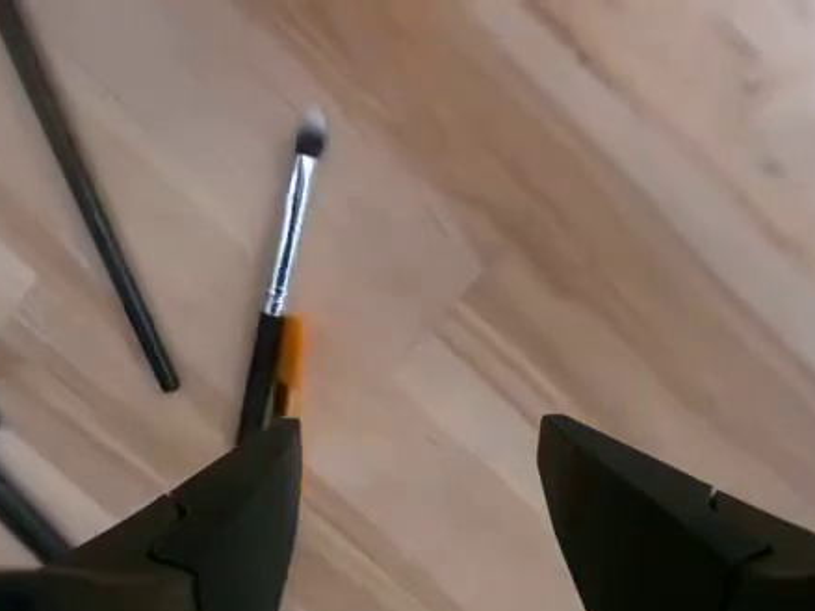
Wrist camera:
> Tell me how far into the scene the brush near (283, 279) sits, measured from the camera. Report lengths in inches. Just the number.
6.1
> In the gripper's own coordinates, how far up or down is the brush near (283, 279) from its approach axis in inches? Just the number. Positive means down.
-0.6
